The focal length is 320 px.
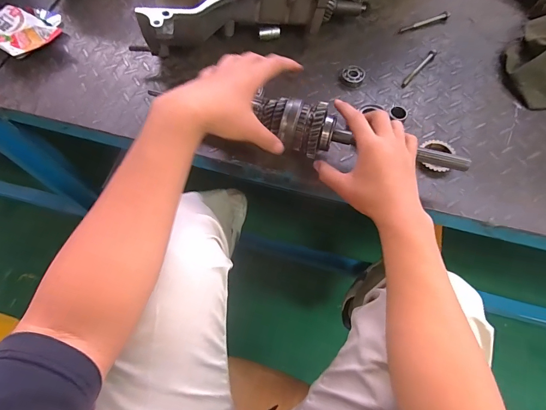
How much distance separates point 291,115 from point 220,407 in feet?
1.301

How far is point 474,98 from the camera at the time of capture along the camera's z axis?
53.8 cm

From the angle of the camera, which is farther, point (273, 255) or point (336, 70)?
point (273, 255)

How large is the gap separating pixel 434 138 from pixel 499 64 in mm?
215

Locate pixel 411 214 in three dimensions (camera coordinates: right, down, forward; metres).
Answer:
(0.155, 0.011, 0.360)

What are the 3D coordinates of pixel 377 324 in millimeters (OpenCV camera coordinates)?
(126, 144, 387)

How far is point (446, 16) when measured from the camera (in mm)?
615

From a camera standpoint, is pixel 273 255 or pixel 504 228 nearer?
pixel 504 228

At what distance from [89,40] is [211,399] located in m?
0.634

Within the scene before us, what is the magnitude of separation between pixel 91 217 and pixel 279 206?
728 mm

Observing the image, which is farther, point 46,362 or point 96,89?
point 96,89

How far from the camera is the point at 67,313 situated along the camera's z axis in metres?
0.277

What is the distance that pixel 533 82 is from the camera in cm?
52.4

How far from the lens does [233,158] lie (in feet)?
1.625

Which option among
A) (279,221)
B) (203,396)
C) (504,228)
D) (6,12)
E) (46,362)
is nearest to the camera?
(46,362)

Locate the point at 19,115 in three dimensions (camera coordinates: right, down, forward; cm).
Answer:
(-42.4, -14.9, 53.7)

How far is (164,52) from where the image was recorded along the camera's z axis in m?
0.542

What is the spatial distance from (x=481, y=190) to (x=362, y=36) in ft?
1.177

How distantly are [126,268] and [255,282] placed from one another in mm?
745

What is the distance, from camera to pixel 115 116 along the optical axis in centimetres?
52.4

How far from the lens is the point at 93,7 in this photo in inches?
24.82

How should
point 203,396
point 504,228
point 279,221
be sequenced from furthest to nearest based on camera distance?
point 279,221 → point 504,228 → point 203,396

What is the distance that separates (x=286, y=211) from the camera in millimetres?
997
